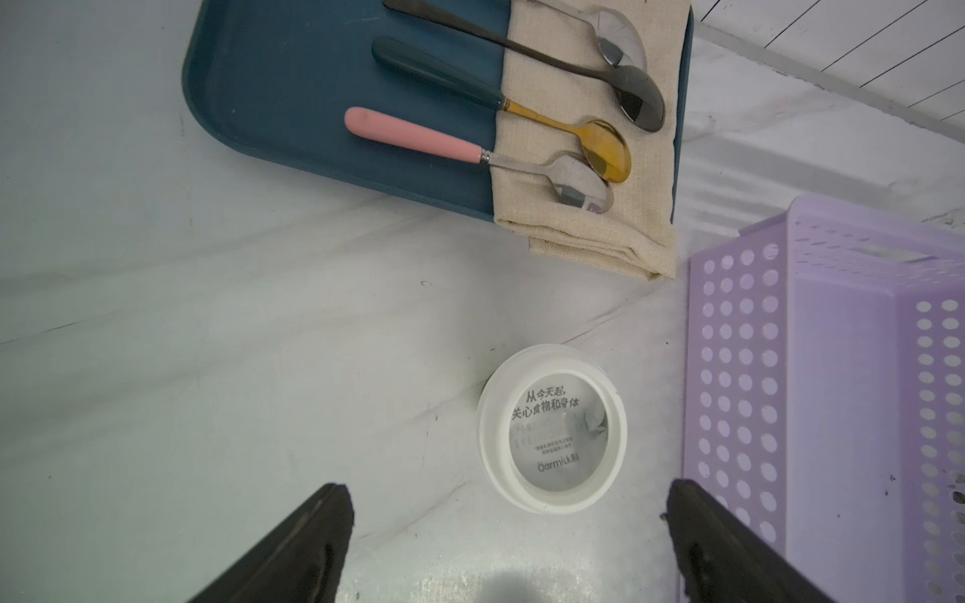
Of the basket @ column 826, row 411 and the beige cloth @ column 624, row 239, which one is farther from the gripper's fingertips?
Answer: basket
With respect to the dark blue tray @ column 279, row 64, where is the basket @ column 826, row 411 in depth from the camera: closer or farther?
Answer: farther
Is the dark blue tray @ column 279, row 64 to the right of the parallel jaws? Reply YES or NO.
Answer: NO
